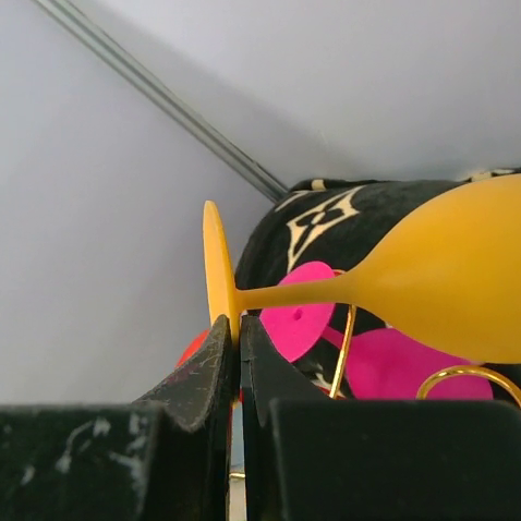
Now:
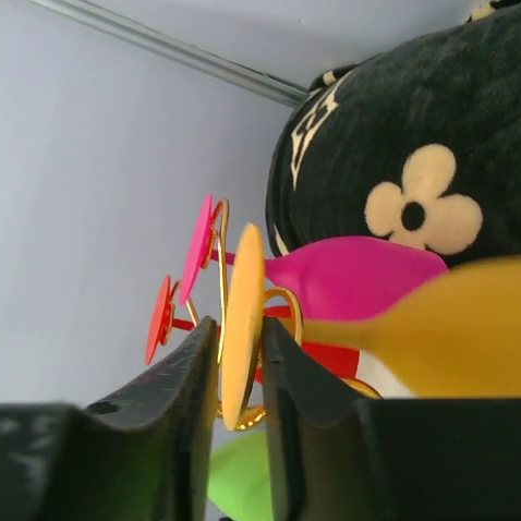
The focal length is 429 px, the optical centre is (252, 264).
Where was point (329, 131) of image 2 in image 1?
[348, 232]
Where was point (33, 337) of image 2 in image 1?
out of view
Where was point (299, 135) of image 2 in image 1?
[300, 227]
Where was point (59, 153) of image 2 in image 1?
[30, 170]
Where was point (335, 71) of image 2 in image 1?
[325, 180]
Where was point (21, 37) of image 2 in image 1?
[32, 48]
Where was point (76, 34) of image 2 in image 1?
[90, 66]
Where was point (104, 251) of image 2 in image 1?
[42, 284]
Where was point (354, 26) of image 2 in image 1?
[366, 152]
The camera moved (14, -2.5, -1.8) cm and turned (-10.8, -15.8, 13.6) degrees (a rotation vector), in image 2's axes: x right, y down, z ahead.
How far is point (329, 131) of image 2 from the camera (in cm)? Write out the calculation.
Match in image 1: (348, 232)
Lens distortion: small
Without the rotation = (348, 232) rotated by (10.8, 15.8, -13.6) degrees = (467, 100)
Parallax in x = 467 - 329 = 138 px
Pixels from centre = 467 - 252 = 215 px
Depth = (focal length * move right - pixels from centre * move ahead) / parallax = (429 * 14 - 215 * (-1.8)) / 138 = (6006 - (-387)) / 138 = 6393 / 138 = 46.3 cm
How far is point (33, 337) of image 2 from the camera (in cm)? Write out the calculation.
Match in image 1: out of view, so can't triangulate
Estimated depth: about 84.7 cm
